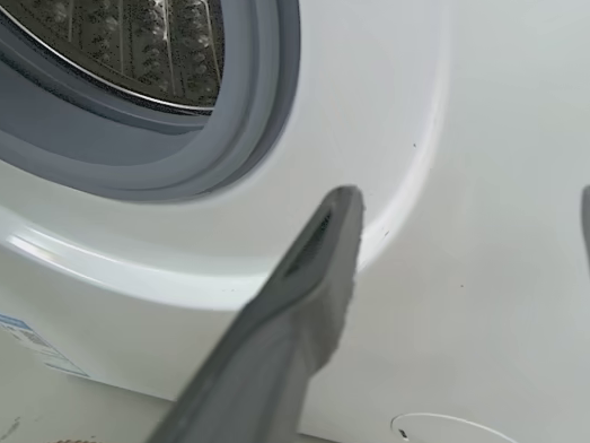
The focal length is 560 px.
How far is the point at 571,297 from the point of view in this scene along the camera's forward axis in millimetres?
247

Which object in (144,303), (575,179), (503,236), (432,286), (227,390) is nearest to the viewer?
(227,390)

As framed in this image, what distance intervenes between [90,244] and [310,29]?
0.984ft

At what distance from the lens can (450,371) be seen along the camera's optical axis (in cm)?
34.9

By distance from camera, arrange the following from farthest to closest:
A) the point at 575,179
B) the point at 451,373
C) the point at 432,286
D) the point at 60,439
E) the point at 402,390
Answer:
the point at 60,439
the point at 402,390
the point at 451,373
the point at 432,286
the point at 575,179

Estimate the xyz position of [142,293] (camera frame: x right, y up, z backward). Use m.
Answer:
(-0.105, -0.050, -0.457)

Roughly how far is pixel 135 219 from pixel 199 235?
4.8 centimetres

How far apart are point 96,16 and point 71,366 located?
37.1cm

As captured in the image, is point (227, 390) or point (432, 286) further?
point (432, 286)

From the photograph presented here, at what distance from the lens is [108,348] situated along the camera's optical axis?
58.6 cm

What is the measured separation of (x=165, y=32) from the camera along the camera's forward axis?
0.645m

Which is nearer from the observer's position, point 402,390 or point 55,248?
point 402,390

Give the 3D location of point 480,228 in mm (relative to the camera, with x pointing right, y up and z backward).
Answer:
(81, -4, -240)

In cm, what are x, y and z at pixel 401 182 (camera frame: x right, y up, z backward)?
(4.7, 1.8, -25.5)

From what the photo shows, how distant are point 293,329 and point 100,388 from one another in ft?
2.279

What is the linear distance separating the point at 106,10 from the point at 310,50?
0.459 m

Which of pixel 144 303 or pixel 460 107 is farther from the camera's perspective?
pixel 144 303

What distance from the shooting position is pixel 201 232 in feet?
1.290

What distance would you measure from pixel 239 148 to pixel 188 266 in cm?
15.1

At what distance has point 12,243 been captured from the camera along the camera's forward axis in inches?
19.29

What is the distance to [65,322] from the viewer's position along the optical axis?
581 millimetres

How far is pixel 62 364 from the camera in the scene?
70.6cm

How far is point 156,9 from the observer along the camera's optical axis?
2.128 feet
